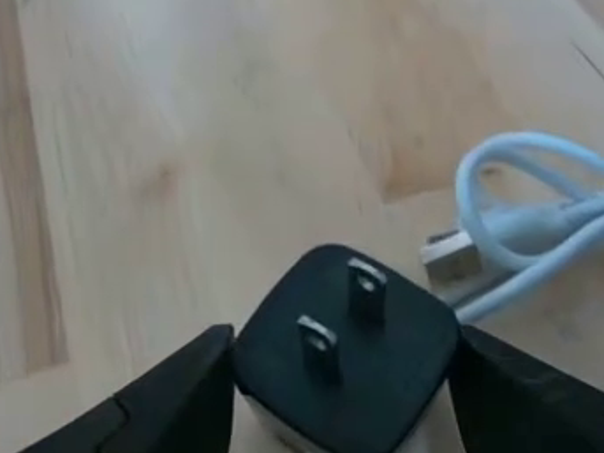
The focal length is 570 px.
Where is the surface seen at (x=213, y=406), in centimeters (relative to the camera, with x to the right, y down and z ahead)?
(-1.3, 2.7, 8.3)

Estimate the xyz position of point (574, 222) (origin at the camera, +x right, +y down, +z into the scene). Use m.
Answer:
(0.060, -0.001, 0.126)

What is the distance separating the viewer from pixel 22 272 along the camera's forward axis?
0.15m

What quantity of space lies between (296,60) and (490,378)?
0.418ft

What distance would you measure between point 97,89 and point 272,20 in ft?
0.20

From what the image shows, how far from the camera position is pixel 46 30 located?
0.655ft

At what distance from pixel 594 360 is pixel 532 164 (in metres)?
0.05

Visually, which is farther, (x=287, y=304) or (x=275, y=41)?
(x=275, y=41)

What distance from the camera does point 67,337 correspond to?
0.14 m

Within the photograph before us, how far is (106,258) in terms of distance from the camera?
0.490ft

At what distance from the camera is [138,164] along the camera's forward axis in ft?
0.54

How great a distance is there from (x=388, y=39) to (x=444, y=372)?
12.7 centimetres

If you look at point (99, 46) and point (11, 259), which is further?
point (99, 46)

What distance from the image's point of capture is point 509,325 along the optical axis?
13.4 centimetres

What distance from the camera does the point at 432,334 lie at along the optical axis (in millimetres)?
94

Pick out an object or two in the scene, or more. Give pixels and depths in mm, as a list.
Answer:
- small black plug adapter (344, 360): 91 mm

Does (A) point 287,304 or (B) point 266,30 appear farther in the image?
(B) point 266,30

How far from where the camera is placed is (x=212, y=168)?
6.43 inches
